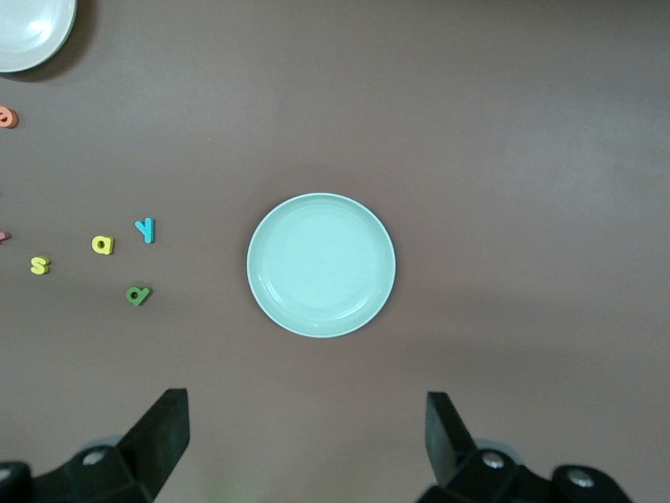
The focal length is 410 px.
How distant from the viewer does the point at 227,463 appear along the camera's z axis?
0.624 meters

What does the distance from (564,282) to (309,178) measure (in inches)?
15.18

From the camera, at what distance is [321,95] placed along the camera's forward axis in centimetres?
52.5

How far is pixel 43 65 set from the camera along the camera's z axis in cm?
52.1

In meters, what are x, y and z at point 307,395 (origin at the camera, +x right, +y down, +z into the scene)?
(-0.045, 0.212, 0.602)

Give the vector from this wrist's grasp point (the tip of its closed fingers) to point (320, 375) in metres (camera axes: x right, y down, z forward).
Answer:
(-0.014, 0.120, 0.432)

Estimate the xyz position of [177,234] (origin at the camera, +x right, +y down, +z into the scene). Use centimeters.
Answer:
(-22.2, -2.6, 56.0)

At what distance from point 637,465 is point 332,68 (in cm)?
73.7

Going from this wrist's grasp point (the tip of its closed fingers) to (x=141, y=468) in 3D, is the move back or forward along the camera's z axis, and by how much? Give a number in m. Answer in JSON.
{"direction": "back", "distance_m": 0.048}

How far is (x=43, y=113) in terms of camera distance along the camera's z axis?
1.747ft

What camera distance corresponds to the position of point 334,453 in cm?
61.9

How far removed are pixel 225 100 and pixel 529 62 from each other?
39.5cm

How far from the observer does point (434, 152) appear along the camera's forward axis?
53.7cm

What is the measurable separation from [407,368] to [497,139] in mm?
341

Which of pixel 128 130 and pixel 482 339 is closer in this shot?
pixel 128 130

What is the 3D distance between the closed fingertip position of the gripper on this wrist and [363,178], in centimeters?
41.5

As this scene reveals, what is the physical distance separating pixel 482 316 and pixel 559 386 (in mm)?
163

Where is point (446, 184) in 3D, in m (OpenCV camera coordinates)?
(0.146, -0.092, 0.545)

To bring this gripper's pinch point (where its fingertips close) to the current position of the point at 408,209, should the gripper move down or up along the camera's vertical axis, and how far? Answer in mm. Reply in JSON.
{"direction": "up", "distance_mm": 120}

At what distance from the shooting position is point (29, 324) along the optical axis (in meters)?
0.586

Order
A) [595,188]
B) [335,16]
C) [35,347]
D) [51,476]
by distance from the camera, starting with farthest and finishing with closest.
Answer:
[35,347], [595,188], [335,16], [51,476]

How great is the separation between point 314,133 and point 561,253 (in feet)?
1.237

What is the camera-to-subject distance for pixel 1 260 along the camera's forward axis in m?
0.569

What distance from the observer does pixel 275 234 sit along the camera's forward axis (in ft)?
1.802

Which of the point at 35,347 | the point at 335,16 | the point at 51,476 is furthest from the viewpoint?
the point at 35,347

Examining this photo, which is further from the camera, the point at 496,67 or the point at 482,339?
the point at 482,339

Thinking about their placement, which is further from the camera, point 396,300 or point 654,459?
point 654,459
